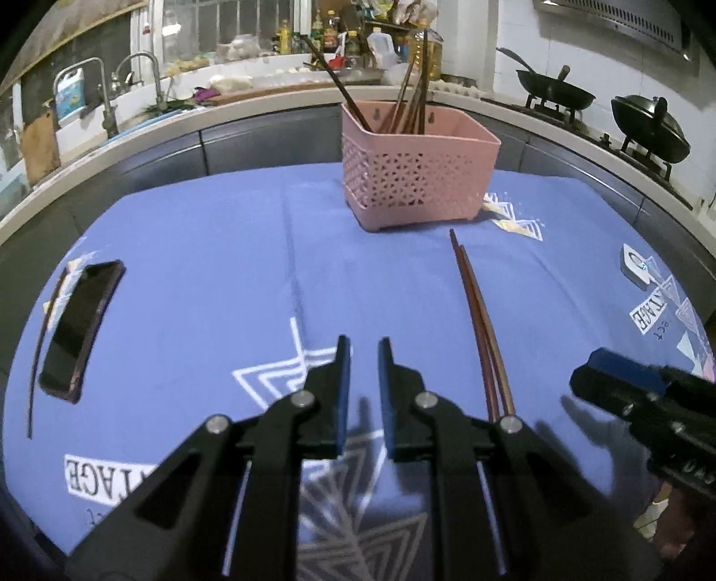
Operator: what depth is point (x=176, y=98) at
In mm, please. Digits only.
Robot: 680
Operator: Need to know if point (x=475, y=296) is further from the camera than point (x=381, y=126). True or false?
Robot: false
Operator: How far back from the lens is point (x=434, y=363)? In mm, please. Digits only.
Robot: 181
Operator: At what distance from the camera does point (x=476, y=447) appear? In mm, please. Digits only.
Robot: 63
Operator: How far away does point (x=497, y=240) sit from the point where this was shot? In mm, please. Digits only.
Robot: 291
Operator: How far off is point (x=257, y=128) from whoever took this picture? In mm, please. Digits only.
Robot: 561
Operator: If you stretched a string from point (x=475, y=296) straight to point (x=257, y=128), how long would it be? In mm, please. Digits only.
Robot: 623
